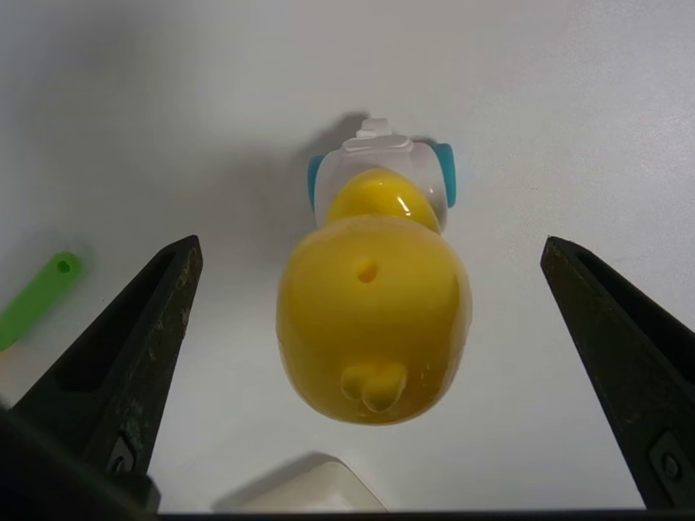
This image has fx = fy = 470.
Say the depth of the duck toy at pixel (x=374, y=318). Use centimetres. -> 9.2 cm.
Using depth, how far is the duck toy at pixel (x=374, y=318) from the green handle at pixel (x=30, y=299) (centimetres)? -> 21.5 cm.
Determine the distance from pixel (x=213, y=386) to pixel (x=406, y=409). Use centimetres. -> 18.0 cm.
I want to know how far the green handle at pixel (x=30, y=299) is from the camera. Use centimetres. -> 23.0 cm.
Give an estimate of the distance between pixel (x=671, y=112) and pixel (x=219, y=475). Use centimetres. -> 28.7 cm.
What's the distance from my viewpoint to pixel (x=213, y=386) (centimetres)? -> 25.1 cm.
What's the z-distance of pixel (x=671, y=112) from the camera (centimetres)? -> 18.1 cm.
